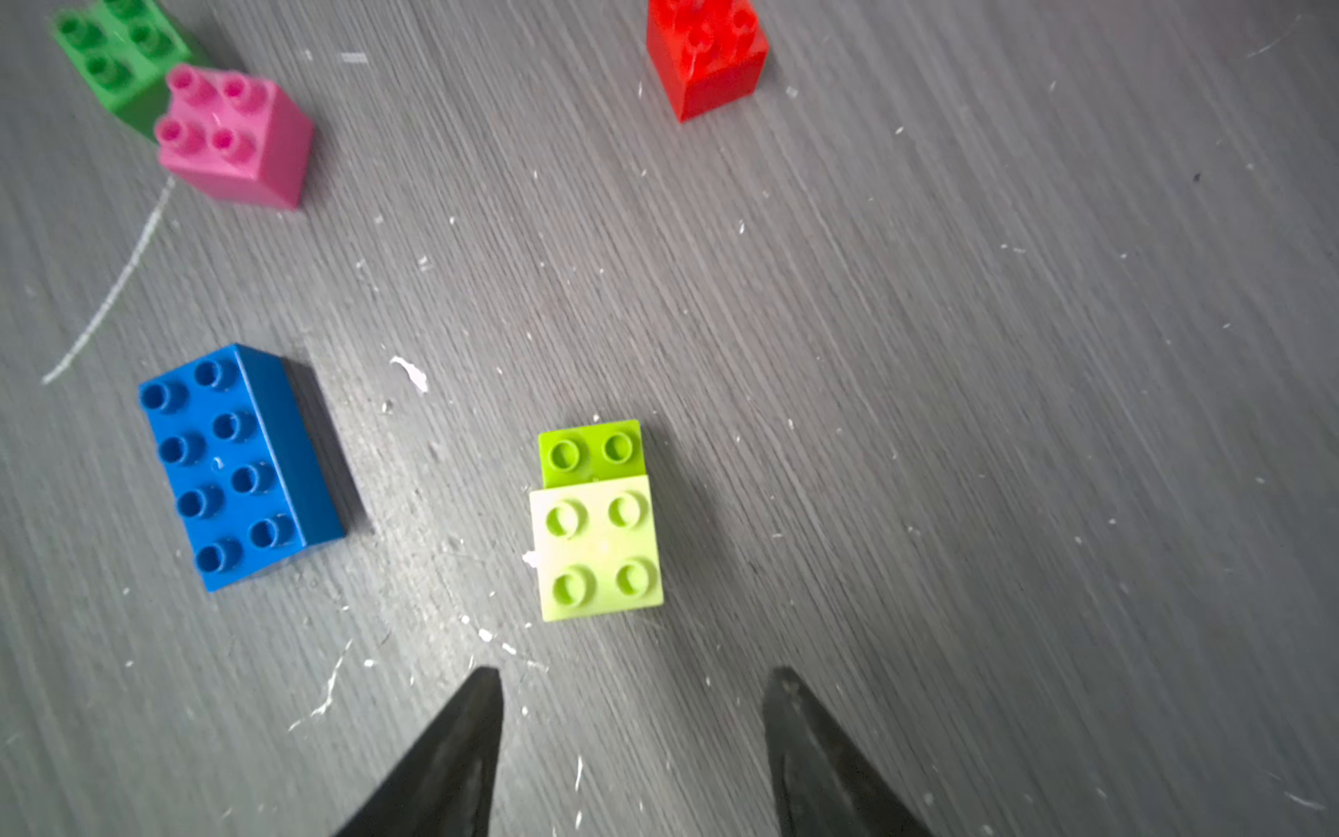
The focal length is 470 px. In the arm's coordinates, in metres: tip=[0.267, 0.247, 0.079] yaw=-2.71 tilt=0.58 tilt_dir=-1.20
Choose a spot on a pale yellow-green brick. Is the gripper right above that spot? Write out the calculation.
Pale yellow-green brick: at (598, 551)
Going straight down, the gripper lands at: (644, 605)
Error right in the picture ≈ -0.013 m
Error up in the picture ≈ 0.022 m
Picture right, in the arm's axes = (cos(yaw), sin(yaw)) = (cos(-2.71), sin(-2.71)) = (-0.908, -0.418)
Picture up, in the arm's axes = (-sin(yaw), cos(yaw)) = (0.418, -0.908)
Move = error right * picture right + error up * picture up = -0.013 * (-0.908, -0.418) + 0.022 * (0.418, -0.908) = (0.021, -0.015) m
New position = tip + move = (0.267, 0.247) + (0.021, -0.015) = (0.288, 0.232) m
Length of the move = sqrt(0.021^2 + (-0.015)^2) = 0.026 m
Lined up (within 0.02 m)? 0.026 >= 0.02, so no
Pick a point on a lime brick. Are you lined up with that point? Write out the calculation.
Lime brick: at (591, 453)
Going straight down, the gripper lands at: (644, 605)
Error right in the picture ≈ -0.017 m
Error up in the picture ≈ 0.046 m
Picture right, in the arm's axes = (cos(yaw), sin(yaw)) = (cos(-2.71), sin(-2.71)) = (-0.908, -0.418)
Picture up, in the arm's axes = (-sin(yaw), cos(yaw)) = (0.418, -0.908)
Move = error right * picture right + error up * picture up = -0.017 * (-0.908, -0.418) + 0.046 * (0.418, -0.908) = (0.035, -0.035) m
New position = tip + move = (0.267, 0.247) + (0.035, -0.035) = (0.302, 0.212) m
Length of the move = sqrt(0.035^2 + (-0.035)^2) = 0.049 m
Lined up (within 0.02 m)? 0.049 >= 0.02, so no
